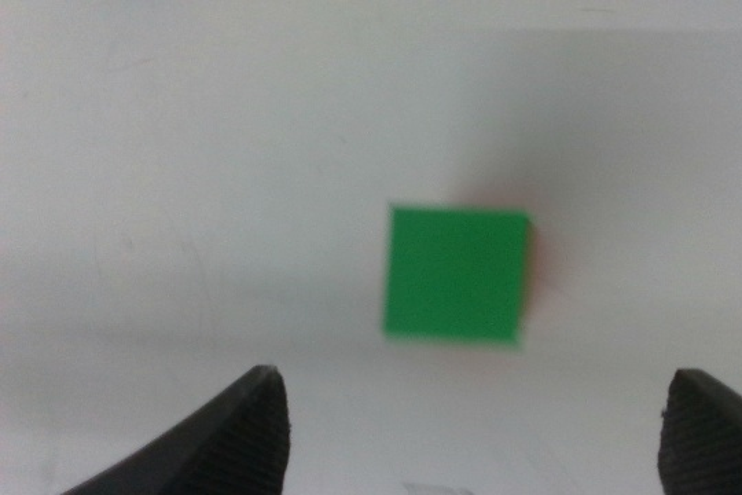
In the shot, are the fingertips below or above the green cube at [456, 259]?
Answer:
Below
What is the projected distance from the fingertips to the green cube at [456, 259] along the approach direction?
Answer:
Roughly 9.9cm
